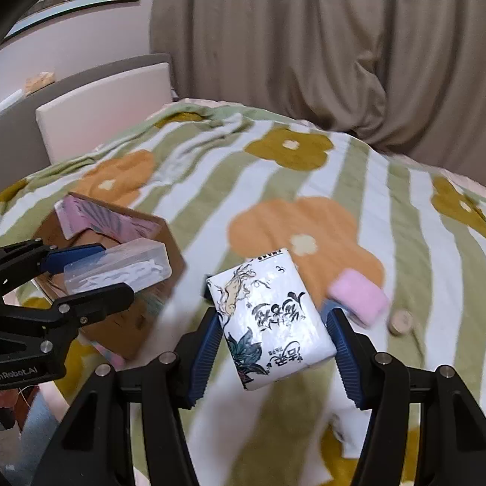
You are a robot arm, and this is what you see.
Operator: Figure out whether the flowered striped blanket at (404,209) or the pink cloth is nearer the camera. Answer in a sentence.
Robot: The pink cloth is closer to the camera.
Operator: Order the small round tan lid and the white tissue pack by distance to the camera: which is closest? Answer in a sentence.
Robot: The white tissue pack is nearer.
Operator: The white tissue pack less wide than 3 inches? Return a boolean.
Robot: True
